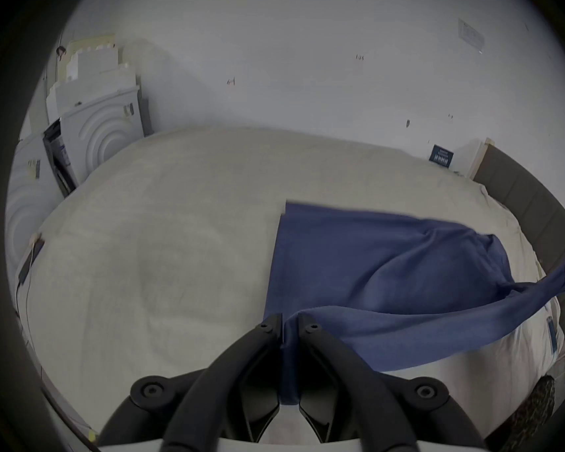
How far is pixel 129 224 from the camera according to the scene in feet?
1.012

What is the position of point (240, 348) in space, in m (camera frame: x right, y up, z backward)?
(-0.019, -0.053, -0.069)

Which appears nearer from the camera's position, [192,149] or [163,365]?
[163,365]

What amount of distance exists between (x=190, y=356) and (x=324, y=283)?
189 millimetres

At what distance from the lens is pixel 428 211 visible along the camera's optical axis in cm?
41.4

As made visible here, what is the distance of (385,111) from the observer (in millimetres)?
781

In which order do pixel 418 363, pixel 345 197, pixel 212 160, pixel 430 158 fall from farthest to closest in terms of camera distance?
pixel 430 158, pixel 212 160, pixel 345 197, pixel 418 363

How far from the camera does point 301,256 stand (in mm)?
266

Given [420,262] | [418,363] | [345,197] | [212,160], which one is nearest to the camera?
[418,363]

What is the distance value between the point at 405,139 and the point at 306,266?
3.460ft

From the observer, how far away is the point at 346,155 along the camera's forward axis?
0.646 m

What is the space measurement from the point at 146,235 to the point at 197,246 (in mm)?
119

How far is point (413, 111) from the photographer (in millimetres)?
732

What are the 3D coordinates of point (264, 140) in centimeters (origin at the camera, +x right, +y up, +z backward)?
(-7.2, 34.4, -70.4)

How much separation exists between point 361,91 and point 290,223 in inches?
35.26

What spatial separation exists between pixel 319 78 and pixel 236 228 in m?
0.899

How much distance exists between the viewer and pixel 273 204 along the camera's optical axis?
37.4 centimetres

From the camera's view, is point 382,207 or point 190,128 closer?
point 382,207

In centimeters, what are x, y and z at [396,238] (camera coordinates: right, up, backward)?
(20.7, -2.1, -29.9)

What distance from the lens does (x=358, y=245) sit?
0.920 ft

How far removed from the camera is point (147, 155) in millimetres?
582

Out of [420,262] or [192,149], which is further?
[192,149]

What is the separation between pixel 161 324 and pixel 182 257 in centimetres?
11.0
